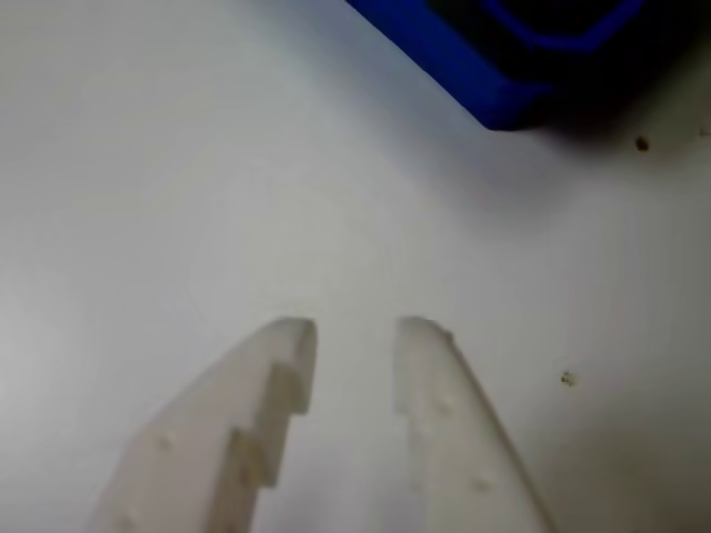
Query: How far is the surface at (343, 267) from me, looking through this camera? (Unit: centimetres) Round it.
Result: 22 centimeters.
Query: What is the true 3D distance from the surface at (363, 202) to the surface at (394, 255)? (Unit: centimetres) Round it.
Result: 5 centimeters.
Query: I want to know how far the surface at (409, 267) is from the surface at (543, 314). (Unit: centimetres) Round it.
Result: 11 centimeters.
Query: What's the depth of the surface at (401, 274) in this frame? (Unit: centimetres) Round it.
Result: 22 centimeters.
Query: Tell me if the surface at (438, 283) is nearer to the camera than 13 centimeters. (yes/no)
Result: No.
